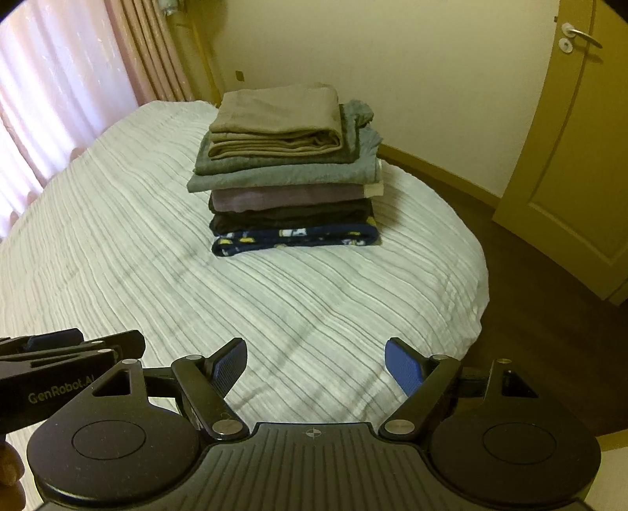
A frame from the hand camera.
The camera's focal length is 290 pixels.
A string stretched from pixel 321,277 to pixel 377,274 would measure 4.0 inches.
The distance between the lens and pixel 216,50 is 67.8 inches.
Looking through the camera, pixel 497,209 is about 47.7 inches away.
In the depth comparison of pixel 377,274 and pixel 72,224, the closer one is pixel 377,274.
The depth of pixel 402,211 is 23.5 inches.
